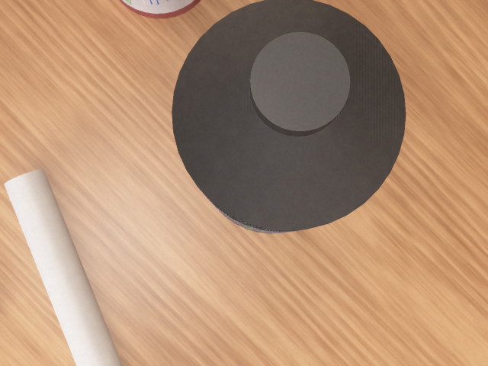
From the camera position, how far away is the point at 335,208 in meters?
0.38

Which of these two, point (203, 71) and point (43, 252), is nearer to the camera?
point (203, 71)

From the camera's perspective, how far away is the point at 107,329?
0.60m

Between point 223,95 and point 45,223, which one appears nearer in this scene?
point 223,95

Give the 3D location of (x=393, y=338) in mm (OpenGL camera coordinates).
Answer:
(89, -92, -614)

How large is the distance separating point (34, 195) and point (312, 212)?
262 mm

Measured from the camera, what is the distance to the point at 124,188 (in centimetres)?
61.9

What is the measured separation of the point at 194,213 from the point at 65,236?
0.254 ft

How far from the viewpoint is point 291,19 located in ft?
1.19

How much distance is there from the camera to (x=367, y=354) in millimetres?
614

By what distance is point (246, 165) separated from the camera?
0.35m

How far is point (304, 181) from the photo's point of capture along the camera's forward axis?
35.6 centimetres

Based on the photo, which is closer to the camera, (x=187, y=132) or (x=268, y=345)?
(x=187, y=132)

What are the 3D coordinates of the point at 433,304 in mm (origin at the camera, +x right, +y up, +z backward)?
(113, -72, -615)

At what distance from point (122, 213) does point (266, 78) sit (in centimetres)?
32.3

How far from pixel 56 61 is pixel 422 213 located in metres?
0.24

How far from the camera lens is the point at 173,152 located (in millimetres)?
620

